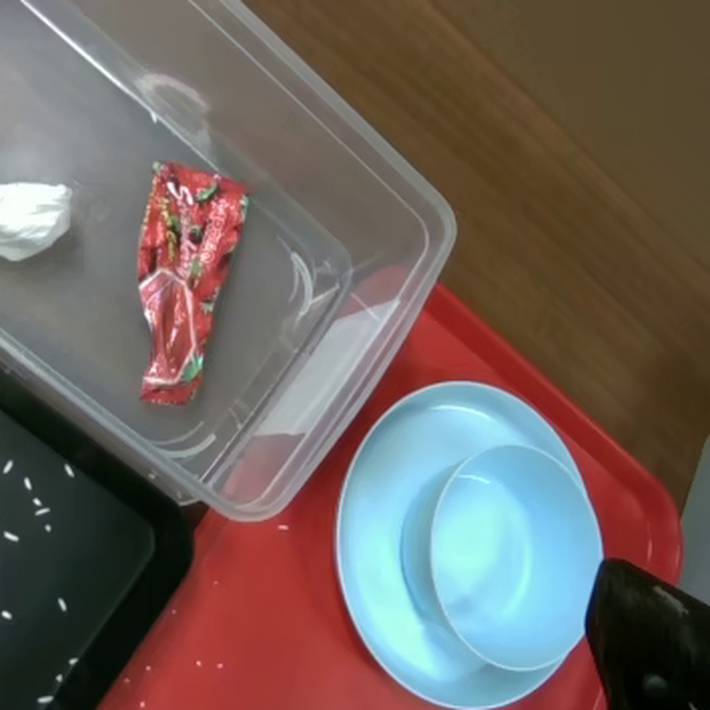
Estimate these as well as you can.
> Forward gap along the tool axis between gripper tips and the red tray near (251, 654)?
about 16.4 cm
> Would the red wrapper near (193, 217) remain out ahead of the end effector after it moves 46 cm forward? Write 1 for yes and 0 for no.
0
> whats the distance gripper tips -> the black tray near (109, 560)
about 24.6 cm
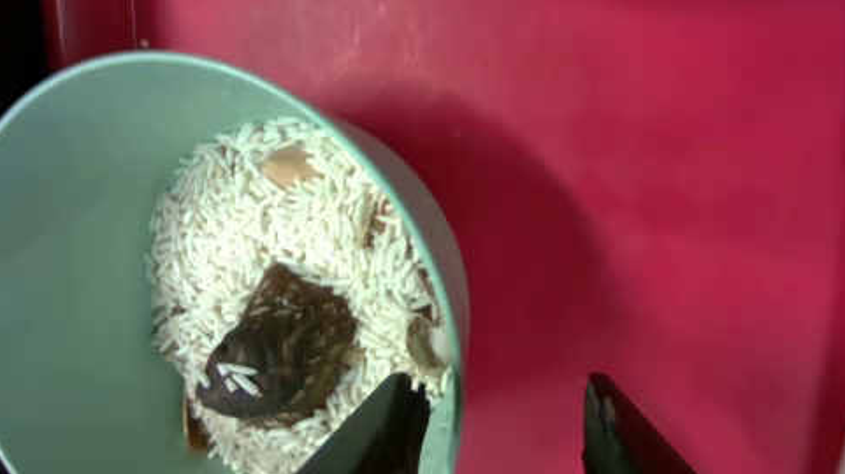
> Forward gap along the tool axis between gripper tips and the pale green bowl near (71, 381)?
about 3.4 cm
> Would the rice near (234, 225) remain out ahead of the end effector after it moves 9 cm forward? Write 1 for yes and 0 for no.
0
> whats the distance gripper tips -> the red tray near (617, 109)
about 7.2 cm
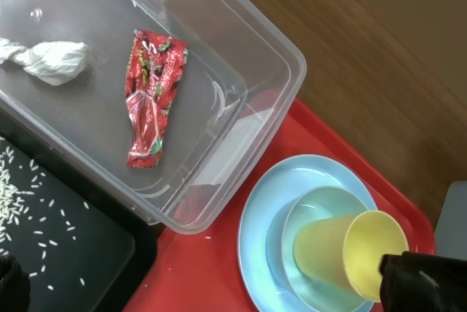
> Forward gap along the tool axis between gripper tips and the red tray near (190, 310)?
about 16.4 cm
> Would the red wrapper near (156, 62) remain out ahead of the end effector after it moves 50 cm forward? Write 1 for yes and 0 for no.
0
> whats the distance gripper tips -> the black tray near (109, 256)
about 24.6 cm
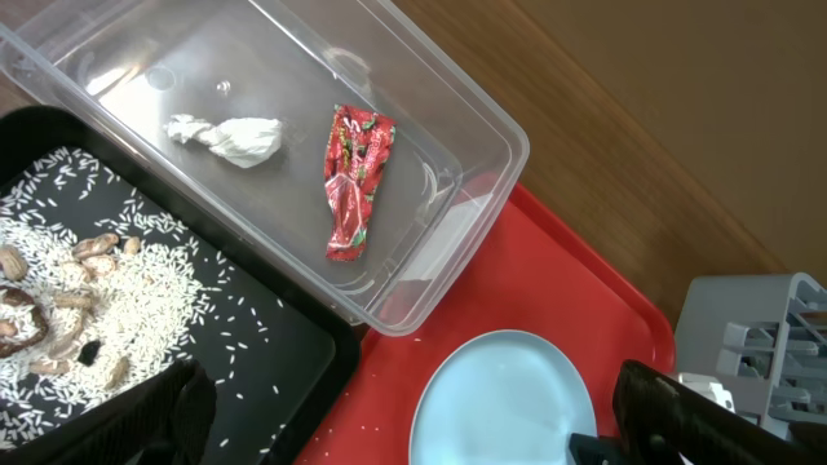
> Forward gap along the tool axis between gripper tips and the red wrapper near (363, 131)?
about 29.4 cm
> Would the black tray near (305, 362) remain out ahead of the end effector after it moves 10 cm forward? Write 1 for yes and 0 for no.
1
